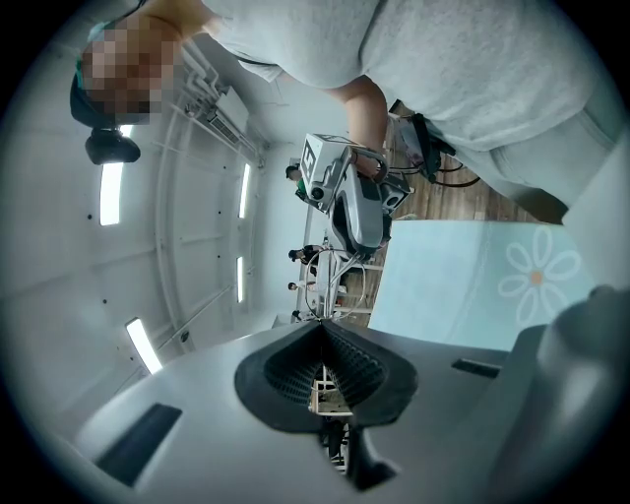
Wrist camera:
Q: From this vantage point, how far off is the point at [428, 274] in meters? Digits only.
A: 0.38
Q: Find the distance between the point at [382, 169] and the point at [323, 112]. (Unit: meters) Digits only.
A: 4.24
Q: Which would the camera see as farther away: the point at [184, 231] or the point at [231, 269]?
A: point at [231, 269]
Q: If I'm looking through this camera, how far away is the point at [323, 112] in meters? Digits only.
A: 2.86
Q: Not the pixel distance, the real one: how far is the point at [276, 288] from the point at [184, 231] in meters? Digits only.
A: 3.39
Q: the camera and the point at [276, 288] more than 10 meters apart? Yes or no?
A: no
